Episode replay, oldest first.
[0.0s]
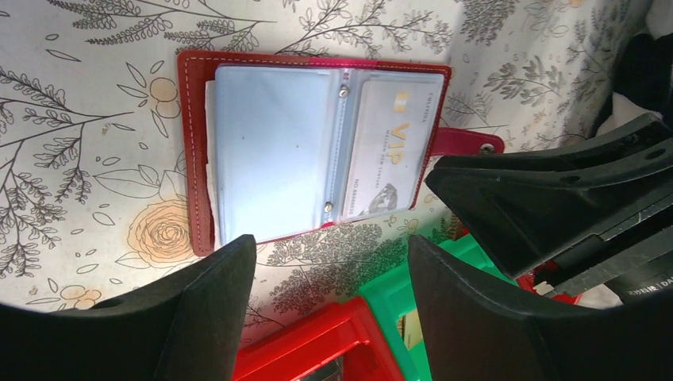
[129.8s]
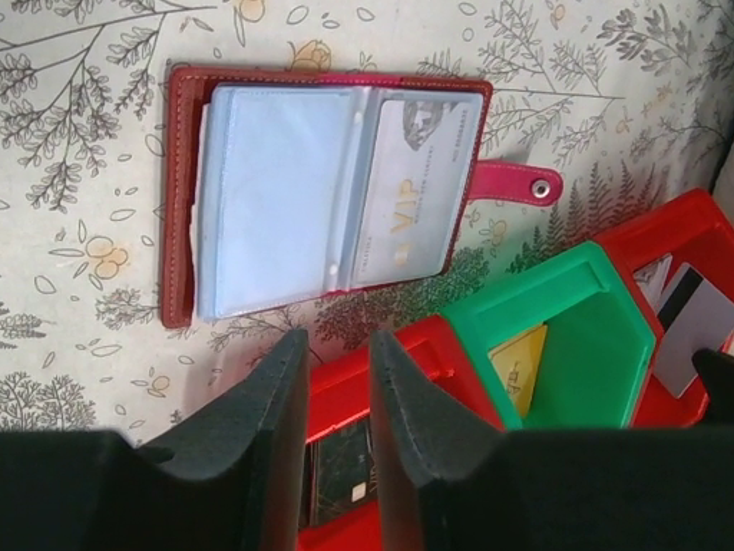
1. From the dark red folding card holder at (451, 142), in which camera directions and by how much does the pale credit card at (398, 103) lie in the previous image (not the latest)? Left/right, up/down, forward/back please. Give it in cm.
left 4.8 centimeters, up 1.5 centimeters, back 5.0 centimeters
